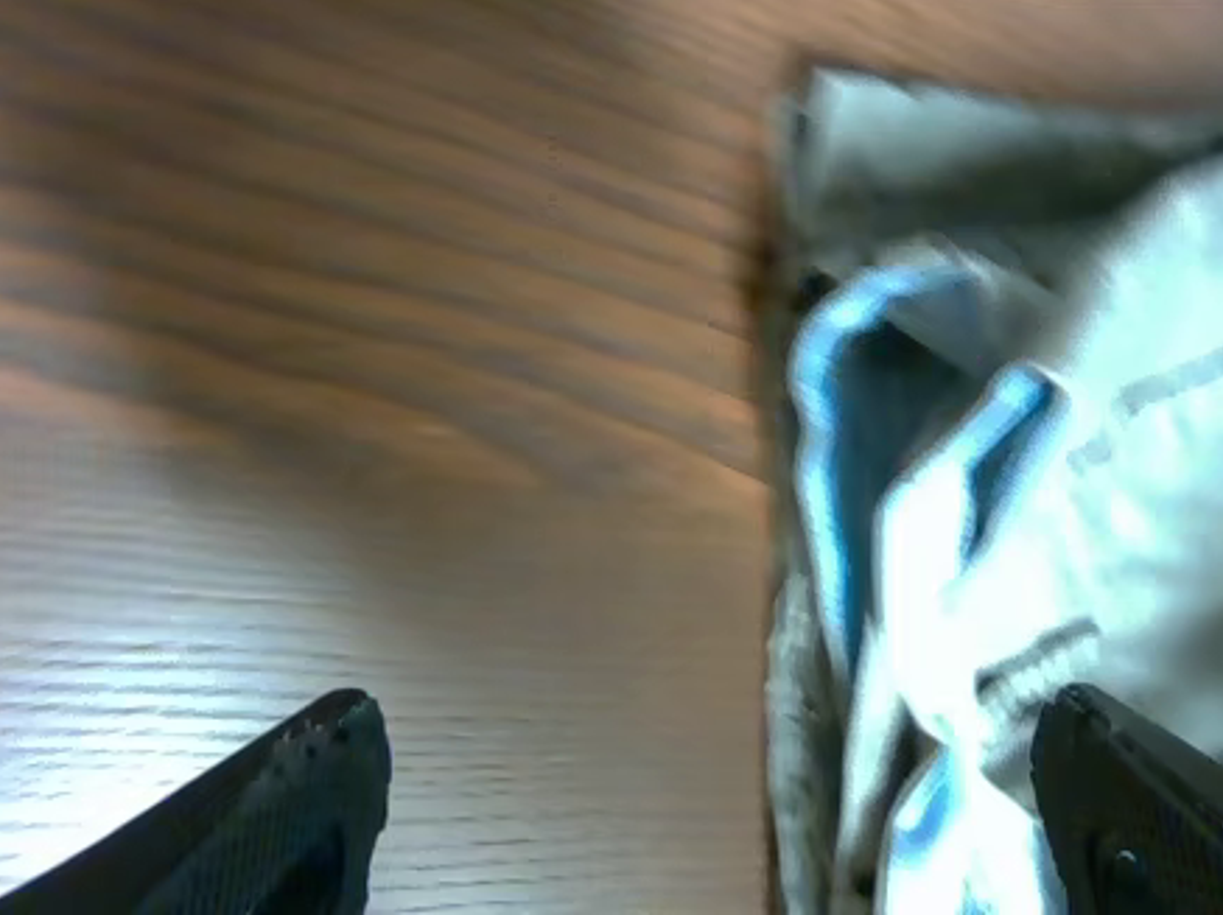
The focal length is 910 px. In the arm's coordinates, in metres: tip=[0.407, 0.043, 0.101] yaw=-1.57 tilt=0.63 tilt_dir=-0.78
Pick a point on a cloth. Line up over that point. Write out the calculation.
Cloth: pixel (1160, 569)
Where the gripper would land: (473, 558)
Error right in the image ≈ 0.180 m
Error up in the image ≈ -0.010 m
Image right, in the arm's axes = (cos(yaw), sin(yaw)) = (cos(-1.57), sin(-1.57)) = (0.001, -1.000)
Image up, in the arm's axes = (-sin(yaw), cos(yaw)) = (1.000, 0.001)
Move = error right × image right + error up × image up = 0.180 × (0.001, -1.000) + (-0.010) × (1.000, 0.001) = (-0.010, -0.180) m
New position = tip + move = (0.407, 0.043) + (-0.010, -0.180) = (0.397, -0.137) m
Length of the move = √((-0.010)² + (-0.180)²) = 0.180 m
Lined up before moving (within 0.02 m)? 0.180 ≥ 0.02, so no
